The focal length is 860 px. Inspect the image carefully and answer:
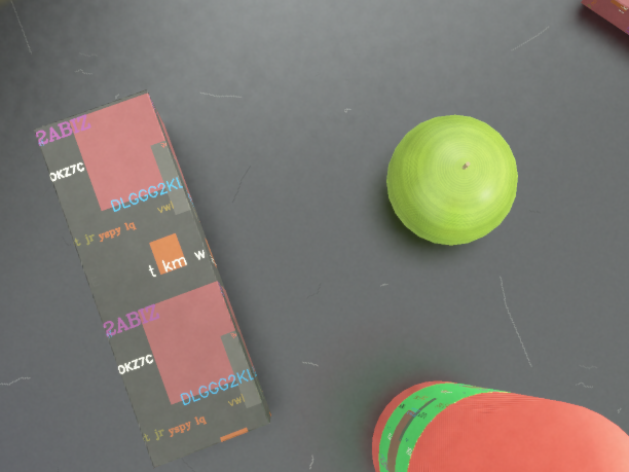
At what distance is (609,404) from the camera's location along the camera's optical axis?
56.3cm

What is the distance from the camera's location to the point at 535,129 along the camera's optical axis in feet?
1.925

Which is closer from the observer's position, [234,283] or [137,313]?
[137,313]

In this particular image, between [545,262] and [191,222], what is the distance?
9.47 inches

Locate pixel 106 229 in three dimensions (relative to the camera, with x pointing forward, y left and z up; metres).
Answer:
(0.494, 0.120, 0.004)

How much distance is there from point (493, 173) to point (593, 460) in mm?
241

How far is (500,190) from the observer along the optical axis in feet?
1.674

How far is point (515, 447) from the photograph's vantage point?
1.013 ft

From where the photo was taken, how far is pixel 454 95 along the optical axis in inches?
23.14

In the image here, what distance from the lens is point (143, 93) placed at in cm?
50.5

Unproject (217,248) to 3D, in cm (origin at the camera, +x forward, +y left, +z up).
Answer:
(56.7, 6.4, -0.8)

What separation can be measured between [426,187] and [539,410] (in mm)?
207

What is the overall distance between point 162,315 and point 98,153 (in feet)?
0.333

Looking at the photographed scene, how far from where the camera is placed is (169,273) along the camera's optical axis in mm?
492

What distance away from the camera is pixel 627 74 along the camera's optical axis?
59.4cm

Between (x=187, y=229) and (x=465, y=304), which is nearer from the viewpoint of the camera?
(x=187, y=229)

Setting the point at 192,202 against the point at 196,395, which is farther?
the point at 192,202
